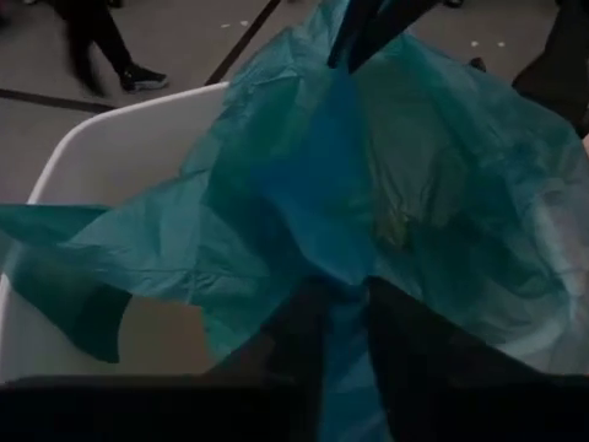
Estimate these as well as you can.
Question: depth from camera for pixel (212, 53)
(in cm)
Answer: 226.5 cm

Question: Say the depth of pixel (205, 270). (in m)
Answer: 0.121 m

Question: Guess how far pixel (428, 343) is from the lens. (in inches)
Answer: 2.6 in

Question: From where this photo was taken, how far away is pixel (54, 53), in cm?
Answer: 250.7 cm

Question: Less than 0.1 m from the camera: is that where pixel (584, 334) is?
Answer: no

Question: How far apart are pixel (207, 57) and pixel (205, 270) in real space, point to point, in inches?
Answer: 93.5 in

